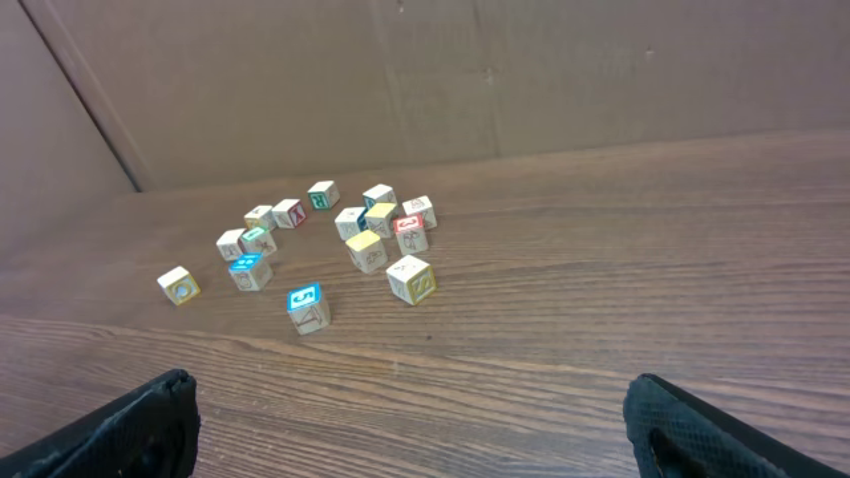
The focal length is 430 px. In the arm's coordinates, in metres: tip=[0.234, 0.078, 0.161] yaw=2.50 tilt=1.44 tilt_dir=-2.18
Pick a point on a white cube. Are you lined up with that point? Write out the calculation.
White cube: pixel (408, 272)
Where the gripper would land, going straight down: below the image
Error right in the image ≈ -0.050 m
Error up in the image ≈ 0.250 m
Image right, in the arm's axes = (cos(yaw), sin(yaw)) = (cos(2.50), sin(2.50)) = (-0.801, 0.598)
Image up, in the arm's axes = (-sin(yaw), cos(yaw)) = (-0.598, -0.801)
Move = error right · image right + error up · image up = -0.050 · (-0.801, 0.598) + 0.250 · (-0.598, -0.801) = (-0.109, -0.230) m
New position = tip + move = (0.234, 0.078) + (-0.109, -0.230) = (0.125, -0.152) m
Distance to move = √((-0.109)² + (-0.230)²) = 0.255 m
Lined up (within 0.02 m)? 0.255 ≥ 0.02, so no
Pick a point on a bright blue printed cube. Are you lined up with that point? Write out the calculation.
Bright blue printed cube: pixel (249, 267)
Where the gripper would land, going straight down: below the image
Error right in the image ≈ -0.233 m
Error up in the image ≈ 0.318 m
Image right, in the arm's axes = (cos(yaw), sin(yaw)) = (cos(2.50), sin(2.50)) = (-0.801, 0.598)
Image up, in the arm's axes = (-sin(yaw), cos(yaw)) = (-0.598, -0.801)
Move = error right · image right + error up · image up = -0.233 · (-0.801, 0.598) + 0.318 · (-0.598, -0.801) = (-0.004, -0.394) m
New position = tip + move = (0.234, 0.078) + (-0.004, -0.394) = (0.230, -0.316) m
Distance to move = √((-0.004)² + (-0.394)²) = 0.394 m
Lined up (within 0.02 m)? 0.394 ≥ 0.02, so no
